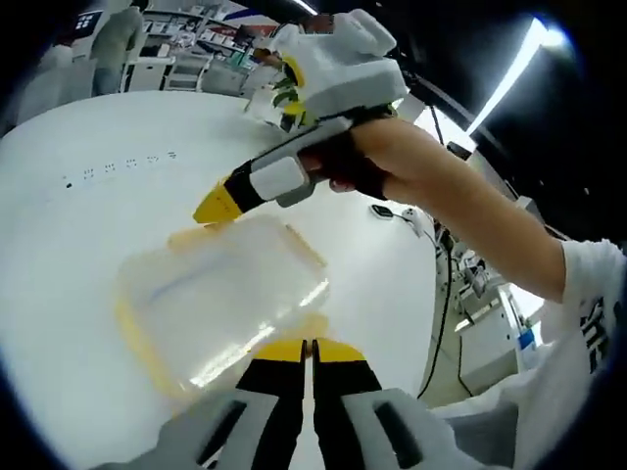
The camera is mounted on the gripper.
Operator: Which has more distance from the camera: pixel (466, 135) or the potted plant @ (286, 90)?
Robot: Pixel (466, 135)
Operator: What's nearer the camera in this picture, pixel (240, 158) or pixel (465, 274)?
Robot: Pixel (240, 158)
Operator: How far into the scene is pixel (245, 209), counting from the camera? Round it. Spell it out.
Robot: Thirteen centimetres
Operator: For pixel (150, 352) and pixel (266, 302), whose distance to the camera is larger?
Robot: Pixel (266, 302)
